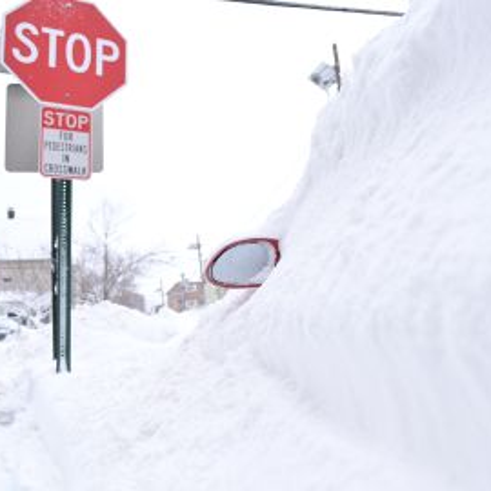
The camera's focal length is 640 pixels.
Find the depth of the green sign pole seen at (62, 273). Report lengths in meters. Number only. 3.33
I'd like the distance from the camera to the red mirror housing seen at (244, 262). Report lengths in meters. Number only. 2.11
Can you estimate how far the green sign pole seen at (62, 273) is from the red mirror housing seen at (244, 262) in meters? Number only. 1.65
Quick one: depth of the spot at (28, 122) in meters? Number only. 3.59
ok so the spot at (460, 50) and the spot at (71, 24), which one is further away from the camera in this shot spot at (71, 24)
